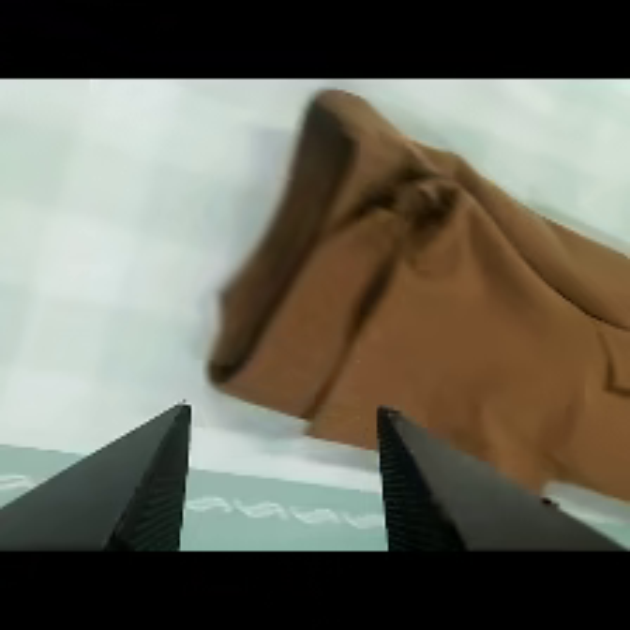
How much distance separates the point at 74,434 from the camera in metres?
0.34

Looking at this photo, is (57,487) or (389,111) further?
(389,111)

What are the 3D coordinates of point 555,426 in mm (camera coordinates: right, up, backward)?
(174, -67, -448)

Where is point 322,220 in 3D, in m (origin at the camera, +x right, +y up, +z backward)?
(0.015, 0.058, -0.369)

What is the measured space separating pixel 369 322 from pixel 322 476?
0.310 feet

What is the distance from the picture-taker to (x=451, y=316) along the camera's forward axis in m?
0.41

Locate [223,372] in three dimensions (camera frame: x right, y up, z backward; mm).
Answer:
(-38, -25, -362)

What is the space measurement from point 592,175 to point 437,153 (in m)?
0.13

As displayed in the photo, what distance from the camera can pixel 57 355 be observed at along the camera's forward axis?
0.34m

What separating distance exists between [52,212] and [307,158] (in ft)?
0.45

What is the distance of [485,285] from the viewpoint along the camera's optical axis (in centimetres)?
41.4

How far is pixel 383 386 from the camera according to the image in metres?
0.40

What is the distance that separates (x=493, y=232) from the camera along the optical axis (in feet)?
1.30

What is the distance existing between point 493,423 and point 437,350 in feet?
0.21

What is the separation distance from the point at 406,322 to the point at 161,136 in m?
0.17

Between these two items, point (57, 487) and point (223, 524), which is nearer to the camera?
point (57, 487)

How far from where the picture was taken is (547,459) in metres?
0.45

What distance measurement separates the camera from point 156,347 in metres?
0.35

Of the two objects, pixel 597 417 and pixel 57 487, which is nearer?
pixel 57 487

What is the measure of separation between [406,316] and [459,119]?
0.407ft

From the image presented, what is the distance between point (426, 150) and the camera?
15.39 inches
